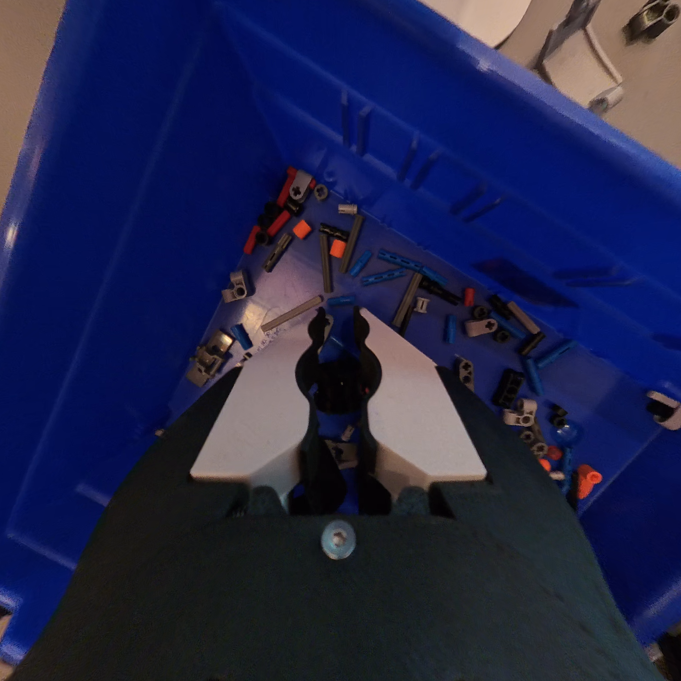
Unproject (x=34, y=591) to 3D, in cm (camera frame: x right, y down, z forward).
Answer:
(-11.3, 9.3, 10.6)

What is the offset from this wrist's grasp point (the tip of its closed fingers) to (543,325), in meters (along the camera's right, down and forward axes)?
(0.114, 0.007, 0.009)

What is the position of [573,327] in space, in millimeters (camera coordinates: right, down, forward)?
(118, -6, 144)

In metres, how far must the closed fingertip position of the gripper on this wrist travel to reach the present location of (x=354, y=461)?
0.096

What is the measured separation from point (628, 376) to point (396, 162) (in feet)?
0.584

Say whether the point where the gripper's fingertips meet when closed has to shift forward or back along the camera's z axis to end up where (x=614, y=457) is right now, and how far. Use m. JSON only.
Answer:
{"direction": "forward", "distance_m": 0.021}

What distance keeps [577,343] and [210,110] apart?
0.200m

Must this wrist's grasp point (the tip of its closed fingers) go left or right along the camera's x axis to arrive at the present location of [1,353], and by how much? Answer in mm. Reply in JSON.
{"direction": "left", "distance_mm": 92}

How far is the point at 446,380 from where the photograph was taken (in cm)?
8.9

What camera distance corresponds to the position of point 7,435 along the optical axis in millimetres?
92

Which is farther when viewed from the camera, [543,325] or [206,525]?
[543,325]

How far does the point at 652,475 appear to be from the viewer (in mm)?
161

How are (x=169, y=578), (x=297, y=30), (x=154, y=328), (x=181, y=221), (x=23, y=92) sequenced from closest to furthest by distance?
(x=169, y=578) → (x=297, y=30) → (x=181, y=221) → (x=154, y=328) → (x=23, y=92)

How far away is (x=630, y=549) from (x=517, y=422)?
0.277 feet

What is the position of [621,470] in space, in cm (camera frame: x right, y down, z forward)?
(17.1, 7.9, 17.4)

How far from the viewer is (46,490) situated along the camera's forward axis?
0.397 ft

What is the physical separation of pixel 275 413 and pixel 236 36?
10.8 cm

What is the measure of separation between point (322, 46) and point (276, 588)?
0.113 meters

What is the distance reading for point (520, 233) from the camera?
0.096 metres

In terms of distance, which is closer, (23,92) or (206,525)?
(206,525)

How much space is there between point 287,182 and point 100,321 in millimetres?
107

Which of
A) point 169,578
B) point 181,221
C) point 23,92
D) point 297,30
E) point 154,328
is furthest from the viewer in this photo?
point 23,92

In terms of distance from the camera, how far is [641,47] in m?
0.135

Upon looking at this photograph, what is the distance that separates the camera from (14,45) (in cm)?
14.8

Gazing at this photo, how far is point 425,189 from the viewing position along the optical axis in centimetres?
10.2

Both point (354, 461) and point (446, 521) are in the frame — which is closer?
point (446, 521)

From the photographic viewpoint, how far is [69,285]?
84 mm
